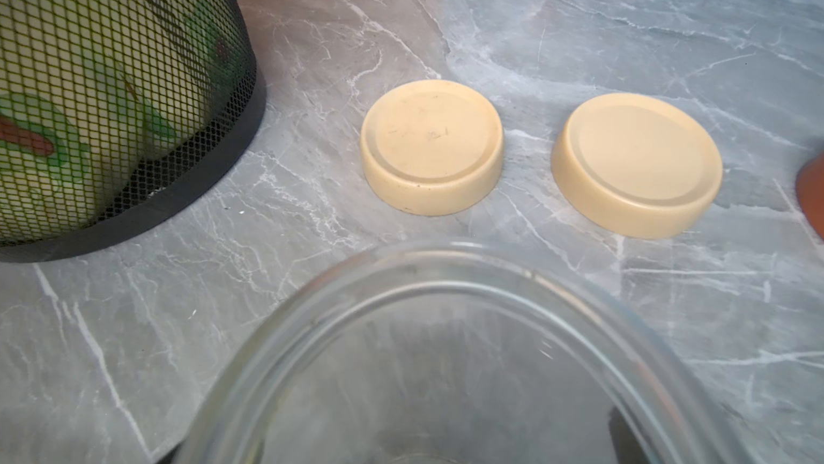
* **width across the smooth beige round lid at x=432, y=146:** 7.8cm
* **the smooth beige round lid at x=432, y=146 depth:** 20.0cm
